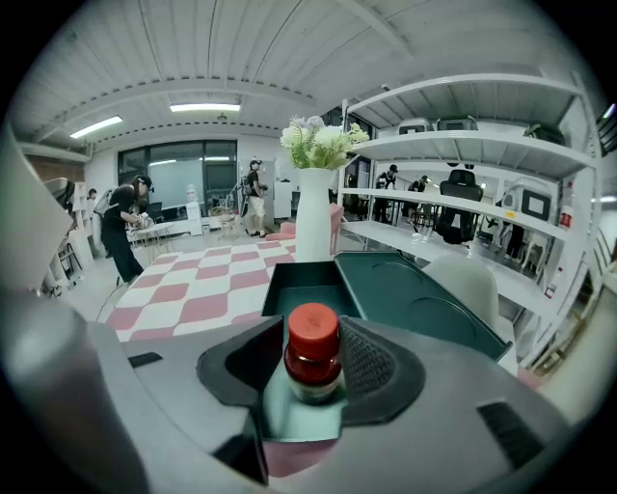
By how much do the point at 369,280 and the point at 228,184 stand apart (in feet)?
15.695

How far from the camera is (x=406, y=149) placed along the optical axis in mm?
1017

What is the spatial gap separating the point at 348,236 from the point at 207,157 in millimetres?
4385

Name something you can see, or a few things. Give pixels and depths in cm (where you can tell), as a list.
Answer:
- open box (299, 281): 28.6 cm
- red cap (313, 325)

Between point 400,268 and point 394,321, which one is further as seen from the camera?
point 400,268

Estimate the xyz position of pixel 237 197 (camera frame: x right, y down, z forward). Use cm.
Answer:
(-220.0, -145.7, 402.3)

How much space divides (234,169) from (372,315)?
4.890 m

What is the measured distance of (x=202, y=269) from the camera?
0.337 m

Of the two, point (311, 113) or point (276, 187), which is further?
point (276, 187)

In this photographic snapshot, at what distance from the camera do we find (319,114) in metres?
2.466

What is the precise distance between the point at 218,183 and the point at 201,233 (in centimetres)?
154.5

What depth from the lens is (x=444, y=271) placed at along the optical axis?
1.500 feet

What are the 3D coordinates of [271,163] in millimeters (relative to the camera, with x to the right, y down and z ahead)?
(-1154, -2430, 3910)

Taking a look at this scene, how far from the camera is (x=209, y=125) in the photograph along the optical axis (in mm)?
2795

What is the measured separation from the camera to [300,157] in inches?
11.58

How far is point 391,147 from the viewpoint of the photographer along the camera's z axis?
1.045 metres

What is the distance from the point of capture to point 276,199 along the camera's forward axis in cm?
405.6

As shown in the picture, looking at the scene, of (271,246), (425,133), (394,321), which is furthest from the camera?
(425,133)
